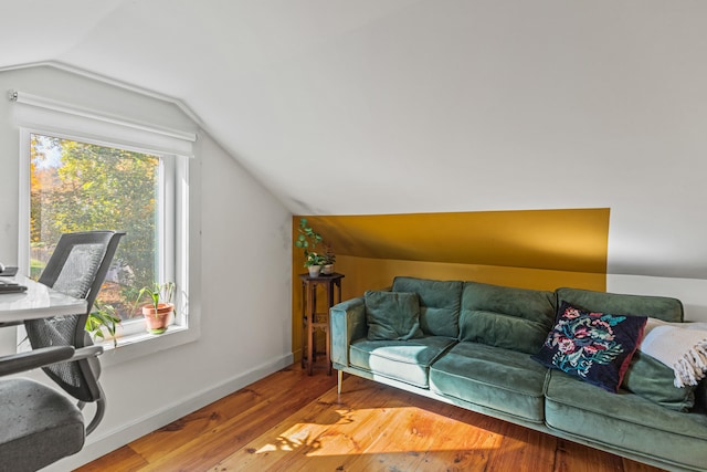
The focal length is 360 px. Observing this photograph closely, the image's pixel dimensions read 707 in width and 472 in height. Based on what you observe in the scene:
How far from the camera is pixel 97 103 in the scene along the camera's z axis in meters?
1.95

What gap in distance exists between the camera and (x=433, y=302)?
2.87 meters

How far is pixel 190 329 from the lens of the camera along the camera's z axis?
2.44 meters

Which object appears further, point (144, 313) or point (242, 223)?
point (242, 223)

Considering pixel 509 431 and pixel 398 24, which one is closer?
pixel 398 24

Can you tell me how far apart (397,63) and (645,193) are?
4.54 ft

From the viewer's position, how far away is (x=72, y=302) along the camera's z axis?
833mm

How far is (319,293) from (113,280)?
70.6 inches

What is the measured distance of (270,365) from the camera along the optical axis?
309 cm

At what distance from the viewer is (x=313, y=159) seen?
2.35 meters

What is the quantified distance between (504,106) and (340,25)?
0.76 metres

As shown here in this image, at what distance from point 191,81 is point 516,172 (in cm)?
183

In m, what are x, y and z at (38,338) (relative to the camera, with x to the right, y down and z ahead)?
(-1.05, 0.34, 1.19)

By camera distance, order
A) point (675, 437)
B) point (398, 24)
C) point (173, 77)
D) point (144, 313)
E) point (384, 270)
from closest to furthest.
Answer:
point (398, 24)
point (675, 437)
point (173, 77)
point (144, 313)
point (384, 270)

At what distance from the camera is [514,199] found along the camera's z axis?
6.97ft

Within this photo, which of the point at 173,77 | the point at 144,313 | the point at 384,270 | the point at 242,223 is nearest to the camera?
the point at 173,77

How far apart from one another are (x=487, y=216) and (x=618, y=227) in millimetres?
710

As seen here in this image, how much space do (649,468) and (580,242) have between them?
1259mm

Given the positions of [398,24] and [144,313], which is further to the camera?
[144,313]

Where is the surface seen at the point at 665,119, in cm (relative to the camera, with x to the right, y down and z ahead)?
(120, -45, 137)

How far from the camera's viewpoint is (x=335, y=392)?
2.73 metres

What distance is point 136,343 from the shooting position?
2.13m

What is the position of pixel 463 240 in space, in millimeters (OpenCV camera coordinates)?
(839, 34, 2725)
